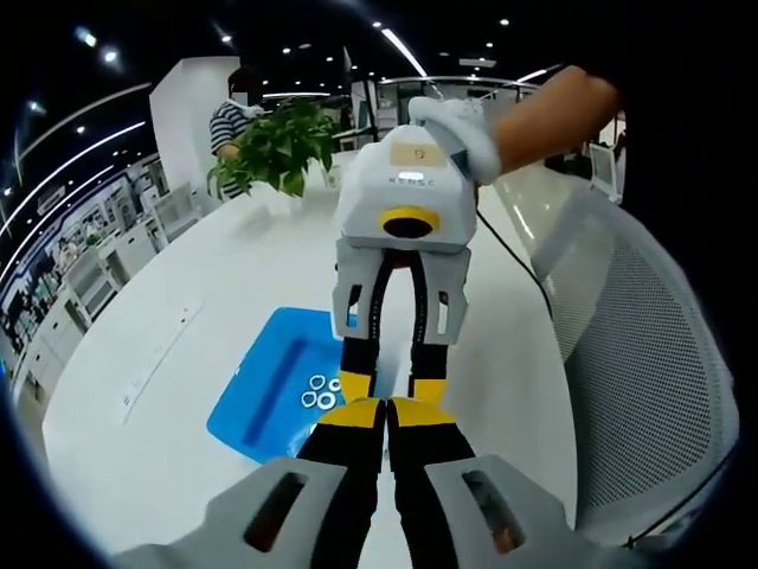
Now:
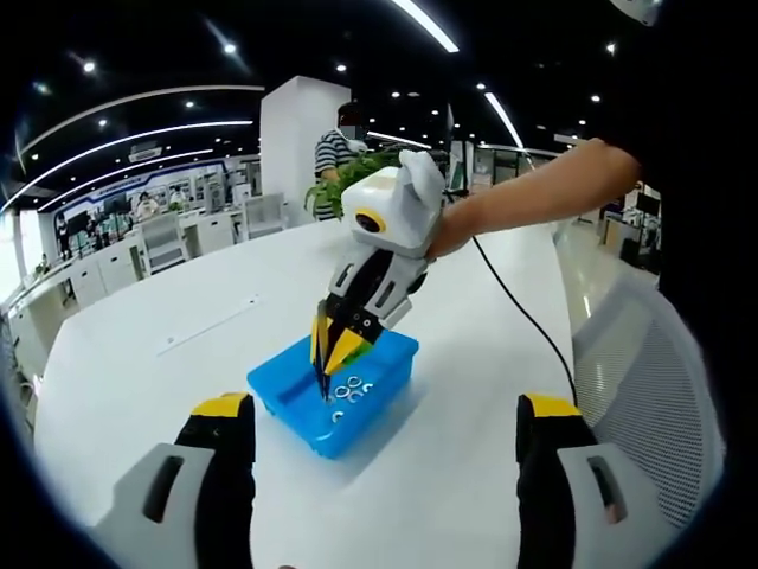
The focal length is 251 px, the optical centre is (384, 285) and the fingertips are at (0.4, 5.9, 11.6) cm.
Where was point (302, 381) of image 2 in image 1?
[264, 401]
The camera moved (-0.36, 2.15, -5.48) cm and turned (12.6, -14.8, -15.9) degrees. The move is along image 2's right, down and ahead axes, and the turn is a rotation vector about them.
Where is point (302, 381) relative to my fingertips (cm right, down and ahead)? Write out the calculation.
Same point in image 1: (264, 401)
Lens distortion: large, but it has little effect on this depth
With the camera's turn undone = (264, 401) rotated by (-12.6, 14.8, 15.9) degrees = (293, 428)
Shift in y = 428 - 381 = 47 px
Pixels from centre = 428 - 285 = 143 px
Depth = (focal length · move down - pixels from centre · move ahead) / shift = (251 · 2.15 - 143 · (-5.48)) / 47 = (539.65 - (-783.64)) / 47 = 1323.29 / 47 = 28.2 cm
Right of the camera ≈ -10.1 cm
Down from the camera ≈ 11.7 cm
Offset = (right, down, depth) - fingertips = (-10.1, 11.7, 28.2) - (0.4, 5.9, 11.6) = (-10.5, 5.8, 16.6) cm
Would the fingertips close on that exact spot? no
